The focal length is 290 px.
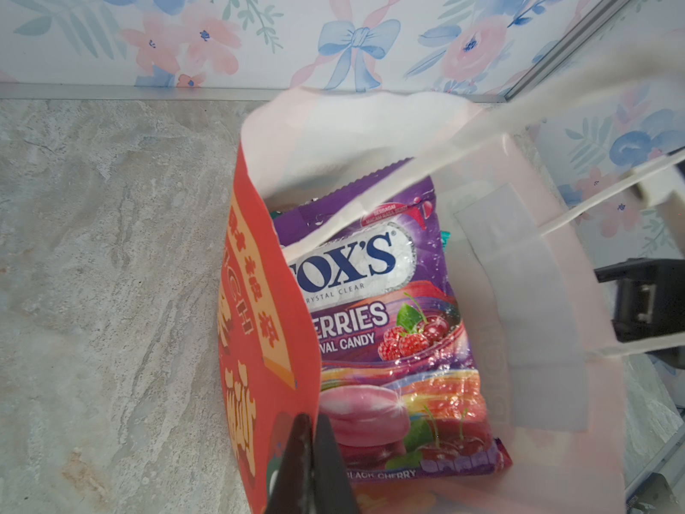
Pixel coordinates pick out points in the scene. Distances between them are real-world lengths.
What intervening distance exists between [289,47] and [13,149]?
1.213ft

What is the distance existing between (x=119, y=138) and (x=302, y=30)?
291 mm

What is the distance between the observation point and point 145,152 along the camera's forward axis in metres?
0.347

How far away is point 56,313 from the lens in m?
0.259

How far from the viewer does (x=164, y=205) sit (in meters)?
0.335

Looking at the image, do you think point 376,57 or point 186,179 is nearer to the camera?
point 186,179

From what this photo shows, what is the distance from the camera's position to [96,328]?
0.879 feet

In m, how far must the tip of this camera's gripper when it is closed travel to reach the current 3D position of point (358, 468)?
0.087

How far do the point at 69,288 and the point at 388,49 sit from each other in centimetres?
57.1

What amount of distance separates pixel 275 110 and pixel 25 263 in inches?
12.84

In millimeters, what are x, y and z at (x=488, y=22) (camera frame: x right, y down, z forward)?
(263, -400, 563)

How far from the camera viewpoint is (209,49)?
0.390 metres

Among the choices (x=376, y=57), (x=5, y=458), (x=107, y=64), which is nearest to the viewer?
(x=5, y=458)

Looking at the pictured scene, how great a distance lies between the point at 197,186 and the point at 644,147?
2.720 feet

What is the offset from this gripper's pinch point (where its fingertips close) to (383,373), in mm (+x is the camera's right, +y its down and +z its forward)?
(32, 7, 67)

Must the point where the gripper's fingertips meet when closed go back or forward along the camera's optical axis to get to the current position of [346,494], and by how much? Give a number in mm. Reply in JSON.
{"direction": "back", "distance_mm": 30}

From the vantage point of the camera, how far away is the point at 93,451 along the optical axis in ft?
0.784

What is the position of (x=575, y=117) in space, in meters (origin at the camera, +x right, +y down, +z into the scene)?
(0.518, -0.293, 0.708)

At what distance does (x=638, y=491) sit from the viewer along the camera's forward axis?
49.3 cm

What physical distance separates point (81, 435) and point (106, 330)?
89 mm

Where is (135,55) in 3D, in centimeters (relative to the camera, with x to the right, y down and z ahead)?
(-27.2, -24.6, 35.5)

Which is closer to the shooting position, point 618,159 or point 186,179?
point 186,179

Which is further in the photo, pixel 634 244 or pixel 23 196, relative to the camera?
pixel 634 244

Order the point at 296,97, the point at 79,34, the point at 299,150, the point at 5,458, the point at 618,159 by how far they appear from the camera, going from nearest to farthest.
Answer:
the point at 296,97 → the point at 299,150 → the point at 5,458 → the point at 79,34 → the point at 618,159

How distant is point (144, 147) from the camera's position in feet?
1.140

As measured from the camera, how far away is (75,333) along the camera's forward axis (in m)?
0.260

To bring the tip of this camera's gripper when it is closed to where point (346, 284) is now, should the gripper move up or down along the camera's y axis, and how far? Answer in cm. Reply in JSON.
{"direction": "up", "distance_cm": 3.8}
